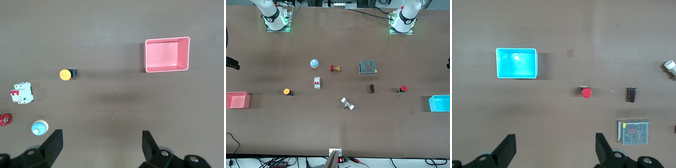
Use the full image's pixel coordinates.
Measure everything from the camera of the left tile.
Is the pink box located at 164,69 located on the left relative to the gripper in this image? True or false?
Answer: False.
Need the left-right offset of the yellow button located at 65,74 wrt the fingertips. I need it in centimeters.
Answer: 14.6 cm left.
How far into the scene is the yellow button located at 65,74, counting from the camera (centimeters)?
Answer: Approximately 45.7 cm.
Give the depth of the pink box located at 164,69 relative to the camera. I need it in centimeters.
Answer: Approximately 49.2 cm.
